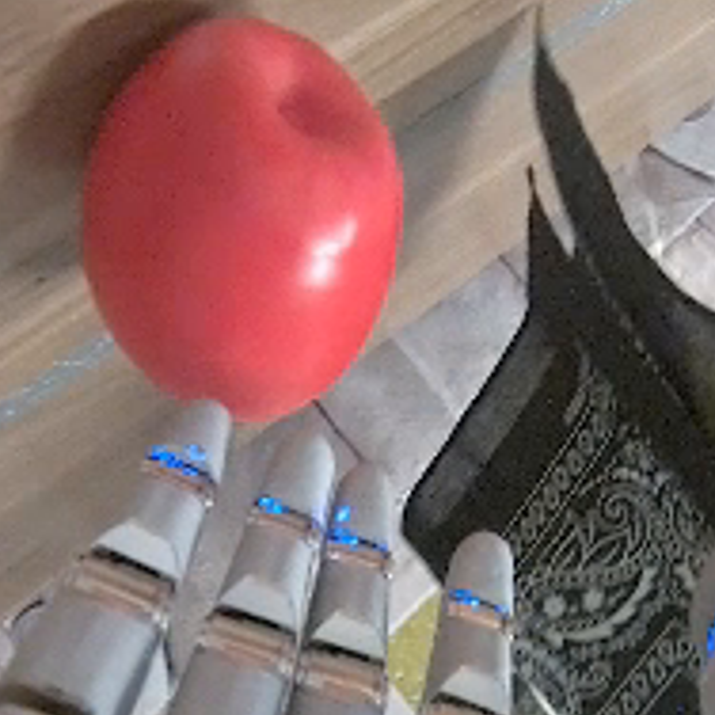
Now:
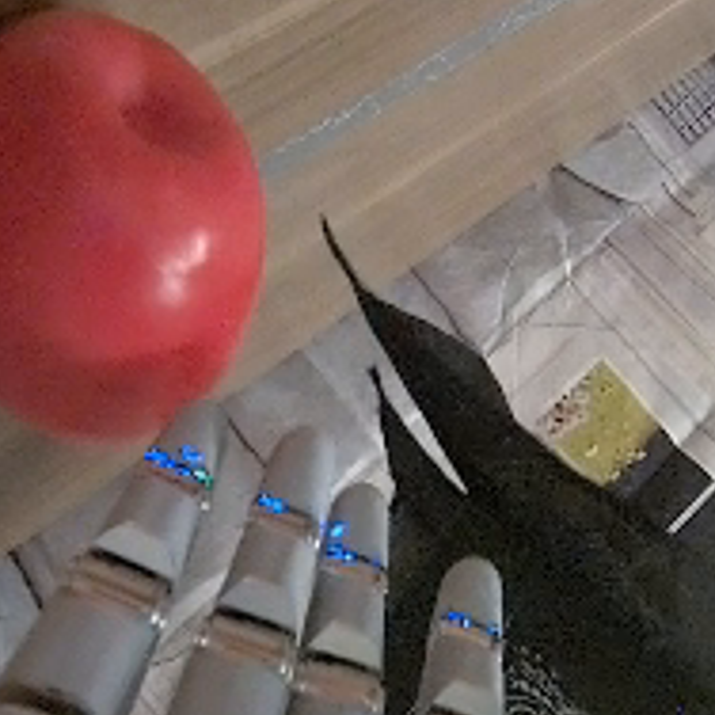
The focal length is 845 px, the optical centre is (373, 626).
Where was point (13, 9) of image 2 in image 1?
[178, 18]
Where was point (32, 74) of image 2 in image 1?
[196, 76]
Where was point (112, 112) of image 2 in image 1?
[269, 108]
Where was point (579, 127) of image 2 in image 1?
[673, 106]
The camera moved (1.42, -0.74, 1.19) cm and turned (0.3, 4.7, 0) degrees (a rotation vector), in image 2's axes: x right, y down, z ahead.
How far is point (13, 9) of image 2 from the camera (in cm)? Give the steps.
In image 1: (178, 18)
Lens distortion: small, but non-square pixels can throw off triangulation
Depth ≈ 17.3 cm
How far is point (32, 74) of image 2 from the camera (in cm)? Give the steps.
In image 1: (196, 76)
Lens distortion: small, but non-square pixels can throw off triangulation
Depth ≈ 16.0 cm
